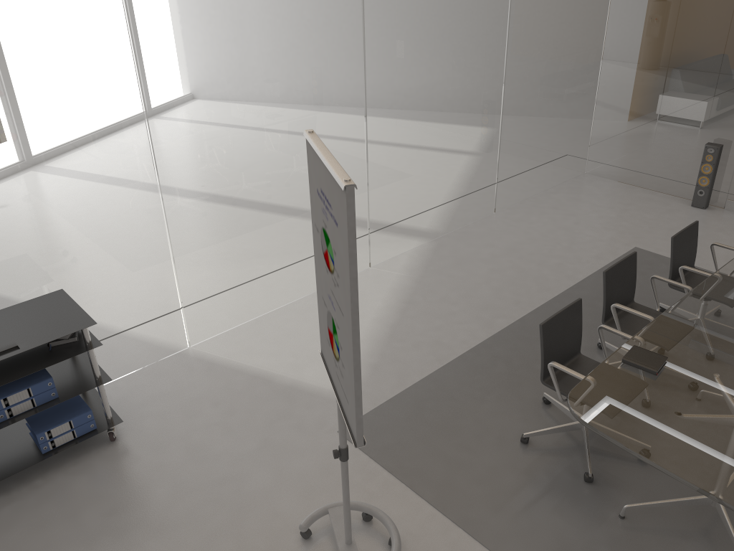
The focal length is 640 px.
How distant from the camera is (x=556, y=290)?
552 centimetres

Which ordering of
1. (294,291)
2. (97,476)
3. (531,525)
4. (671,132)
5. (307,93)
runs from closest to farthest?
(531,525), (97,476), (307,93), (294,291), (671,132)

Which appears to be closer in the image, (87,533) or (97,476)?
(87,533)

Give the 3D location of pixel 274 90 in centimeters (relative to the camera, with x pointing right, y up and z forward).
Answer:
(-67, 134, 463)

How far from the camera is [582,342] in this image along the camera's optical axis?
481 centimetres

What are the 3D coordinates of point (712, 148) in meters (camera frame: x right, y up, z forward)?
(3.66, 1.34, 6.72)

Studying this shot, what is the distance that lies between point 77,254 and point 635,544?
11.9 ft

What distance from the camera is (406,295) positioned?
550cm

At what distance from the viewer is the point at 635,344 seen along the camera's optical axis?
352 centimetres

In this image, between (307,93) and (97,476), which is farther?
(307,93)

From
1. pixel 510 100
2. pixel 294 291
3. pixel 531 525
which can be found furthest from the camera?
pixel 510 100

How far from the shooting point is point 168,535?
3349mm

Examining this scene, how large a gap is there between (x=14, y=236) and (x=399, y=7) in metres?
3.35

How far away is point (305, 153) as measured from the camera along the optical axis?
5.02 meters

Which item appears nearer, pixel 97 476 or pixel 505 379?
pixel 97 476

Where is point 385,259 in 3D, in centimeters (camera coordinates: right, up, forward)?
(18, 15, 610)

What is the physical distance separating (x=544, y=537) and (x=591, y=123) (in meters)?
5.89

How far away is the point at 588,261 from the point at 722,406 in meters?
3.06

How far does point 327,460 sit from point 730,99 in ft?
18.7

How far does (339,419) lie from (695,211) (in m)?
5.78

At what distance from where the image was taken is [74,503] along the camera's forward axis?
3.56 meters

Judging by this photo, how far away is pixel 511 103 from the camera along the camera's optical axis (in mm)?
6605

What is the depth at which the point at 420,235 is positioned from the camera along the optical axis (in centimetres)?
633
